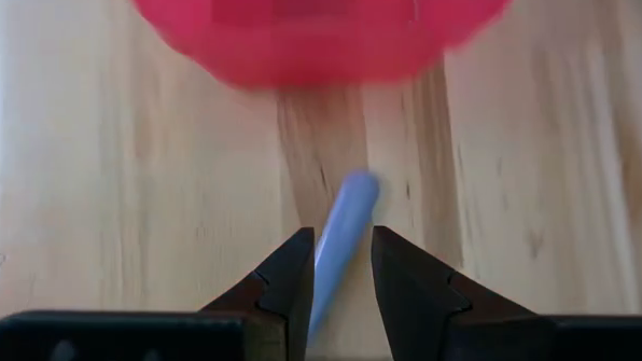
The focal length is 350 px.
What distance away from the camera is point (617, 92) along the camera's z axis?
18.2cm

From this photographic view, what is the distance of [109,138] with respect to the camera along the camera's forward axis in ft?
0.553

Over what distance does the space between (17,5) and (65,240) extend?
12.1cm

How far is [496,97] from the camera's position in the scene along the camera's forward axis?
17.9 cm

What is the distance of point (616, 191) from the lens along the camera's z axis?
177 millimetres

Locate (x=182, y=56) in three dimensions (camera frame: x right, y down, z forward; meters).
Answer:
(-0.070, -0.062, 0.174)

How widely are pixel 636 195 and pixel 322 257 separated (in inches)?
6.39

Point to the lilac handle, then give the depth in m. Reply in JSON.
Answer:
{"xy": [330, 257], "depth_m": 0.165}

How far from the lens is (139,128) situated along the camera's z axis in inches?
6.68

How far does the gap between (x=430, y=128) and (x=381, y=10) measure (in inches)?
2.60

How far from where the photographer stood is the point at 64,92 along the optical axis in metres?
0.170

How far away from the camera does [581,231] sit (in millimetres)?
175

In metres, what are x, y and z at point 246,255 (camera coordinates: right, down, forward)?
(-0.036, 0.036, 0.167)

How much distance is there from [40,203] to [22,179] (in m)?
0.015

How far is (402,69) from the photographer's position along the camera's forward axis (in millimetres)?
174
